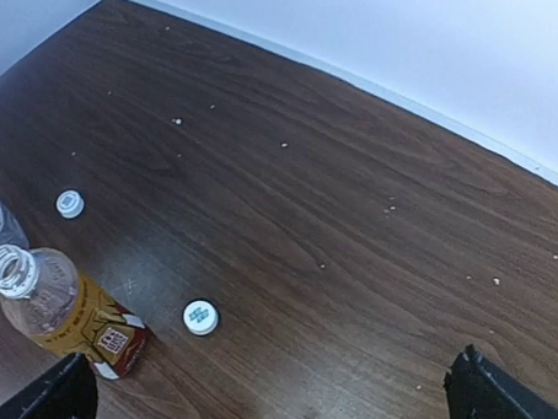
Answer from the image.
tool tip to the white cap at <202, 318> ... 28.3 centimeters.
fingertip approach distance the bottle at <52, 302> ... 11.0 centimeters.
side offset from the gripper to the bottle at <52, 302> ... Left by 13.6 centimeters.
